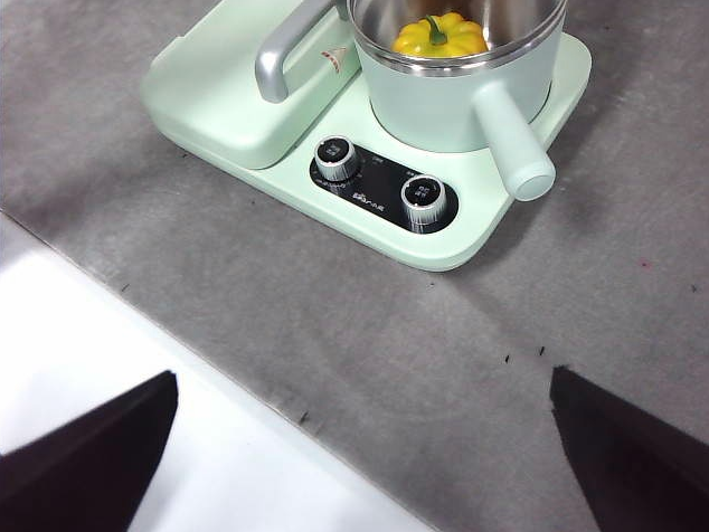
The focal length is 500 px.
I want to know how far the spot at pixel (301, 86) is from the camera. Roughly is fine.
About 43 cm from the camera.

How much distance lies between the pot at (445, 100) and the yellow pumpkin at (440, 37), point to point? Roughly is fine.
About 7 cm apart.

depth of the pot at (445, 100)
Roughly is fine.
The camera is 36 cm from the pot at (445, 100).

